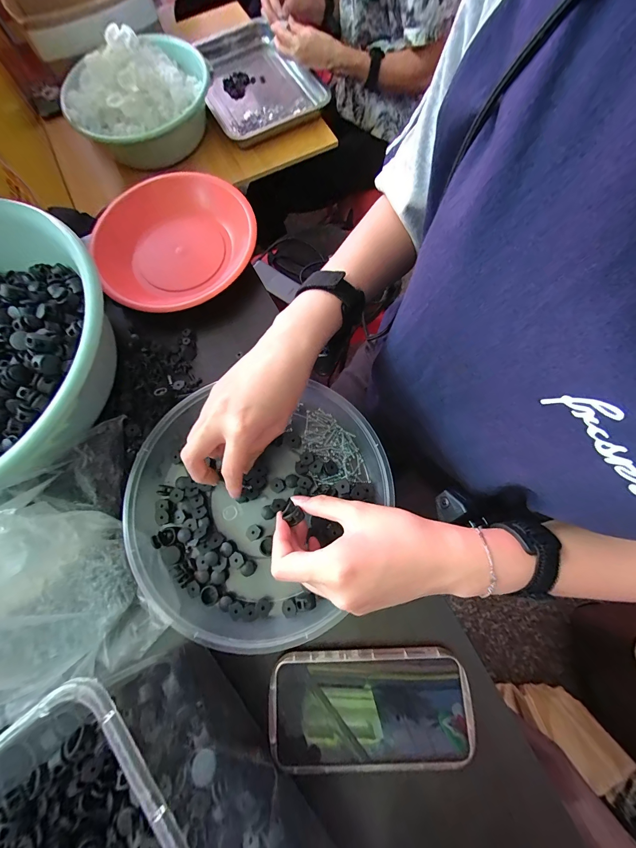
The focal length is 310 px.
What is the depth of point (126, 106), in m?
0.616
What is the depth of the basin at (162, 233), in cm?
38.0
